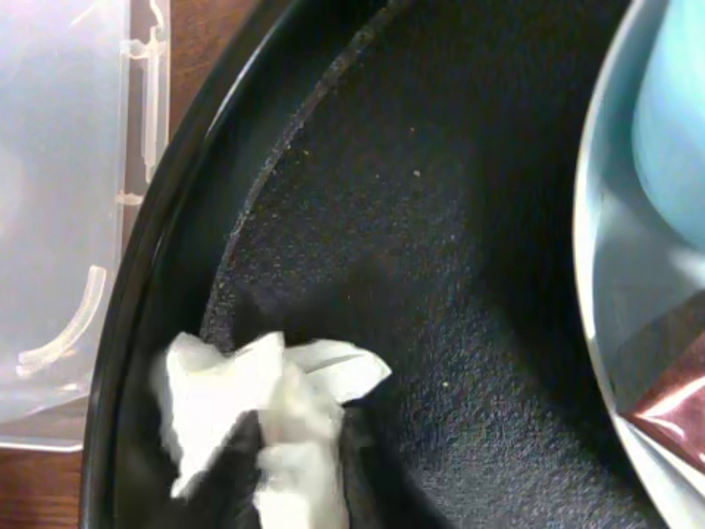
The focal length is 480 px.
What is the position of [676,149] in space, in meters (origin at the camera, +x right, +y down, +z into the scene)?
(0.050, -0.018, 0.078)

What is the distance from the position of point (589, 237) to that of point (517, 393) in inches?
1.52

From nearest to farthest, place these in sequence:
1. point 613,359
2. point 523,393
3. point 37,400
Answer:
1. point 613,359
2. point 523,393
3. point 37,400

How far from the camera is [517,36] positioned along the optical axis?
0.381 ft

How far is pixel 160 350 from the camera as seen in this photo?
0.12m

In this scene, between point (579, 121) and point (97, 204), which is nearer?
point (579, 121)

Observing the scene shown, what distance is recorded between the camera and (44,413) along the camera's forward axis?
0.441 feet

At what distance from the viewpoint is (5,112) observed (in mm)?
155

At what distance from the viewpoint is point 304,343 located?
12.1 centimetres

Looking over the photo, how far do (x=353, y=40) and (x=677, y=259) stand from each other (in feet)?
0.29

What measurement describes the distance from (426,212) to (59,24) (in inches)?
5.52

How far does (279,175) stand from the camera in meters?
0.13

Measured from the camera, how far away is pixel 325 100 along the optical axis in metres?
0.12

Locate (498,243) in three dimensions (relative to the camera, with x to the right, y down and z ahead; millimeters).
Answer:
(33, -5, 113)

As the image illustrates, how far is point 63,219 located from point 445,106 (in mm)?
119

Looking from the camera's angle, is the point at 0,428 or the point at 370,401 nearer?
the point at 370,401

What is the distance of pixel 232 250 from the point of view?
0.13 m
